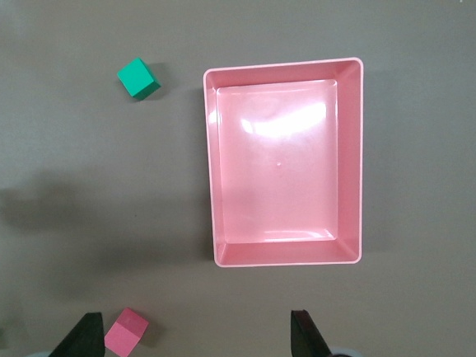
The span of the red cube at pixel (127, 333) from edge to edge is 6.0 centimeters.
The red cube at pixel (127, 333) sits 62.3 centimeters from the camera.
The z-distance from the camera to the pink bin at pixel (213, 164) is 55.0 centimeters.
